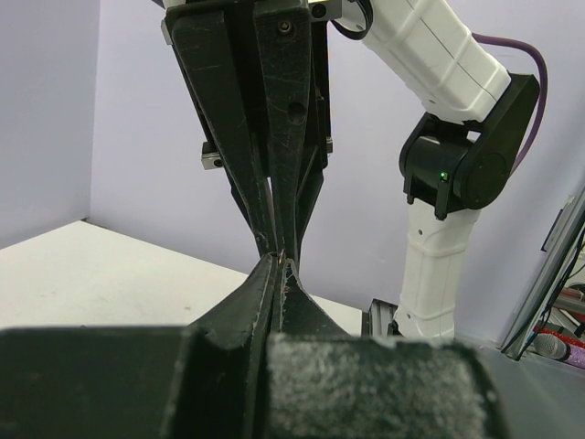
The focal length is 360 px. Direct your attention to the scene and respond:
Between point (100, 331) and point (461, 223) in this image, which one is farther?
point (461, 223)

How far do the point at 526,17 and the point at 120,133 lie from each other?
0.846m

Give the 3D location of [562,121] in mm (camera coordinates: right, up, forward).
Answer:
(494, 186, 645)

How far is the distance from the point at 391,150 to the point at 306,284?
0.355 meters

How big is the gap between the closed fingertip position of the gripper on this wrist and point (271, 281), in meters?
0.037

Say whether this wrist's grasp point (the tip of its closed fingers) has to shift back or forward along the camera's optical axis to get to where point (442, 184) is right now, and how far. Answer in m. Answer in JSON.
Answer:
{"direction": "forward", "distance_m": 0.207}

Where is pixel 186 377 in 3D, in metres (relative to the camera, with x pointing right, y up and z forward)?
(-0.010, -0.015, 0.035)

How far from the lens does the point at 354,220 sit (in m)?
0.776

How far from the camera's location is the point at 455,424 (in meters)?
0.029

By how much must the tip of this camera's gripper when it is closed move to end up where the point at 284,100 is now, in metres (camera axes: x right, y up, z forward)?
(0.002, 0.070, 0.004)

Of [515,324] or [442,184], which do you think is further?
[515,324]

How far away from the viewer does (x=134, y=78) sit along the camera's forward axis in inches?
30.93

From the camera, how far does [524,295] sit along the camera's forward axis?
2.419 feet

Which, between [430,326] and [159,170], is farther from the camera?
[159,170]

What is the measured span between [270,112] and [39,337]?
13.6 cm

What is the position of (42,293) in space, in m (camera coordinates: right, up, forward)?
(-0.412, -0.116, 0.591)

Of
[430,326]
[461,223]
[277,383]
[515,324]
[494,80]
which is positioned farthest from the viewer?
[515,324]

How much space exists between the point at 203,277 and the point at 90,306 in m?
0.225

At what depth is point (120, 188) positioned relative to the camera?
873 mm

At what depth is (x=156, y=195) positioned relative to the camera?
85.6 cm

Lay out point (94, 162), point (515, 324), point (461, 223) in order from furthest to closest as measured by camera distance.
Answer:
point (94, 162)
point (515, 324)
point (461, 223)

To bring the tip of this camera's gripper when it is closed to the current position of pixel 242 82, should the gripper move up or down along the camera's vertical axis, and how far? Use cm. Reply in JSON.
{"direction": "up", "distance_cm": 7.9}

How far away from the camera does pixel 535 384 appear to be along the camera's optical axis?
67.1 cm

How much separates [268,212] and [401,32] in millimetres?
196

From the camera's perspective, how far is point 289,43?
144 mm

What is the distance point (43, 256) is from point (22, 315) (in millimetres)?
186

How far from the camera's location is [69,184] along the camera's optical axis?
0.821m
